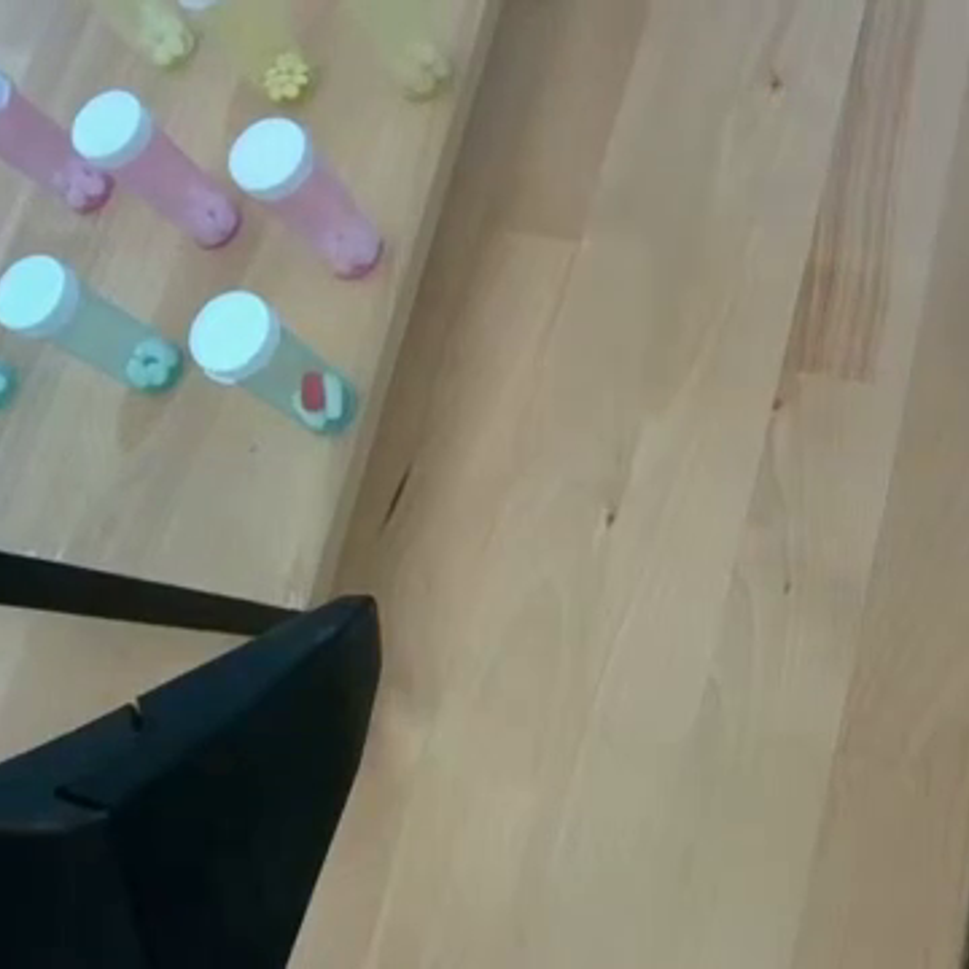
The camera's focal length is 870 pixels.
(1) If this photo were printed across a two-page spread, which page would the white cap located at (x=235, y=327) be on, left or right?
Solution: left
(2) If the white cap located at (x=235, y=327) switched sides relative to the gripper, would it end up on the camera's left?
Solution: no
